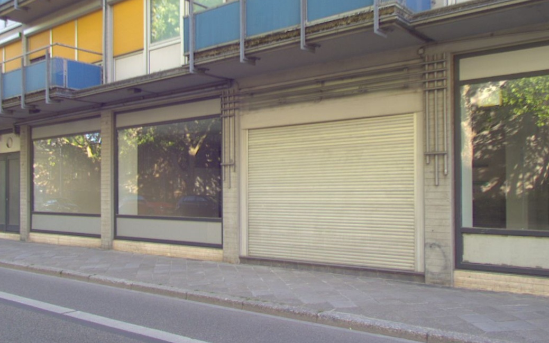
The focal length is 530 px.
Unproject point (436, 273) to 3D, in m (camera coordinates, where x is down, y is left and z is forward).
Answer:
(1.48, -2.37, 8.19)

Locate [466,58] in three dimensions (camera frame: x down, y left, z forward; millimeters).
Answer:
(-1586, -2737, 8082)

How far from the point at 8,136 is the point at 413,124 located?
41.8 feet

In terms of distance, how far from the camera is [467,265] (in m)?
8.05

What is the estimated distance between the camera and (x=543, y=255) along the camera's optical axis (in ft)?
24.7

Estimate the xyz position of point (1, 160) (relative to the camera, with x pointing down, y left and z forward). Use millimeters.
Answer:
(-357, 8658, 15887)

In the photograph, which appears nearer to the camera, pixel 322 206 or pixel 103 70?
pixel 322 206

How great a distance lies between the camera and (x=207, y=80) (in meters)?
10.3

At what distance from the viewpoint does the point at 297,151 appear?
31.8 ft

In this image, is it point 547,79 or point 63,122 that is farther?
point 63,122

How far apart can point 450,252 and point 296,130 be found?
3.31 metres

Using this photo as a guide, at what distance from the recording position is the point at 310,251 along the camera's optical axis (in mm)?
9467

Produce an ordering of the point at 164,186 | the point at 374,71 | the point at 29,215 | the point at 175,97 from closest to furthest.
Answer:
the point at 374,71 → the point at 175,97 → the point at 29,215 → the point at 164,186

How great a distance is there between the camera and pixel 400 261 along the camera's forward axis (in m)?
8.58

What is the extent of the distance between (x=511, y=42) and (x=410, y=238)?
121 inches

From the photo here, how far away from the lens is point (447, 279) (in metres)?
8.09

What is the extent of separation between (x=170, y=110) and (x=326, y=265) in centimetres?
491

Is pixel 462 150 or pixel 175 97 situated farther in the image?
pixel 175 97

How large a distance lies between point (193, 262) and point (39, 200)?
7.04 meters

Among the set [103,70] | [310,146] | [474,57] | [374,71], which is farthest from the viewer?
[103,70]

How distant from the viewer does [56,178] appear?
15.7 meters

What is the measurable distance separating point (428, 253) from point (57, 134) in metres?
10.4

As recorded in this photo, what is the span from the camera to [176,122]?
11.5 meters
